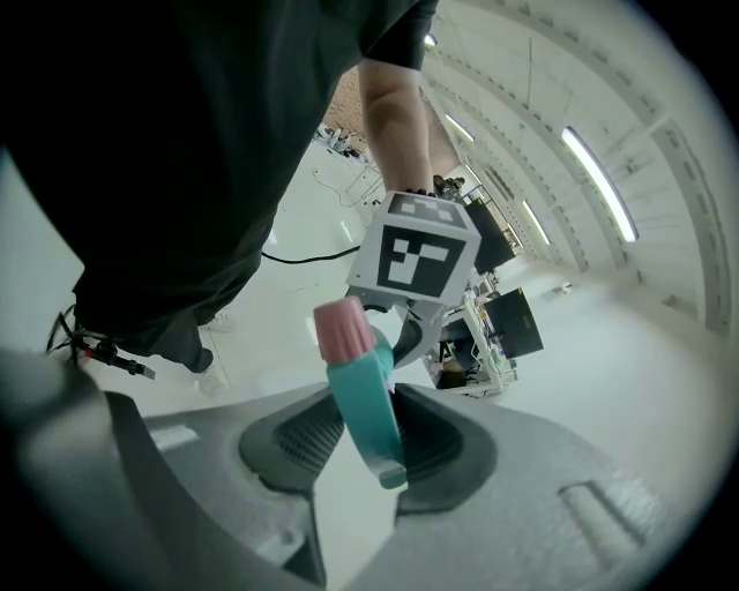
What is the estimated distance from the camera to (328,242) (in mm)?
1580

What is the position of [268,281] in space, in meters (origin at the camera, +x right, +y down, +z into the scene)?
(-0.659, -0.084, 1.026)

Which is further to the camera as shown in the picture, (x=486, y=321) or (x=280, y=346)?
(x=486, y=321)

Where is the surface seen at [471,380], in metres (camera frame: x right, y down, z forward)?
(0.991, 0.852, 1.482)

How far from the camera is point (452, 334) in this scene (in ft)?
4.90

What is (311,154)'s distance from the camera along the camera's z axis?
2234 millimetres

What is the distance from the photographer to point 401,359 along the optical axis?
0.22m

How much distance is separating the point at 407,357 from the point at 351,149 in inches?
185.41

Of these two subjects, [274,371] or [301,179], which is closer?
[274,371]

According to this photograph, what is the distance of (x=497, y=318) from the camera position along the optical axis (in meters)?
1.31

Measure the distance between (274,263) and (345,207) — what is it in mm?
1373

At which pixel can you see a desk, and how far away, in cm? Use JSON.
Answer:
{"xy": [493, 360], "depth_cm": 126.6}

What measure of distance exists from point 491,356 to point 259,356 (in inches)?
66.78

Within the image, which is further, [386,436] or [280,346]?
[280,346]

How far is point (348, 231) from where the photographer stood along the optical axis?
6.095ft

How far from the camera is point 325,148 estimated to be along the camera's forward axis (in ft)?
8.79

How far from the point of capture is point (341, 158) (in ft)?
9.38

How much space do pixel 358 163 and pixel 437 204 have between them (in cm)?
424.5
